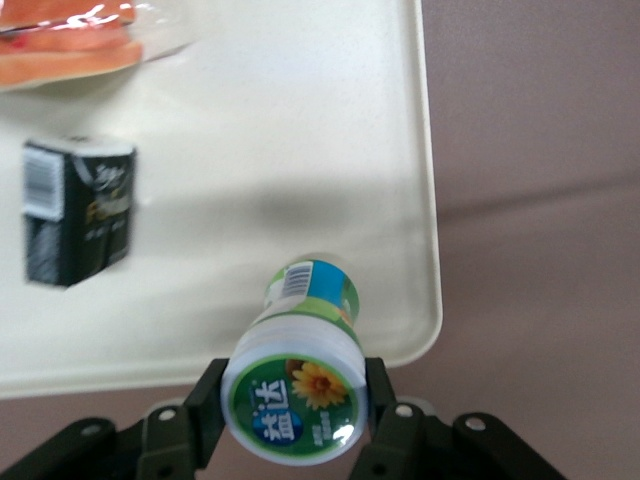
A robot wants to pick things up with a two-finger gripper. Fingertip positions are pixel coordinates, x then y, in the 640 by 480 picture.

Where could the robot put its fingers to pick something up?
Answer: [[56, 127], [112, 278]]

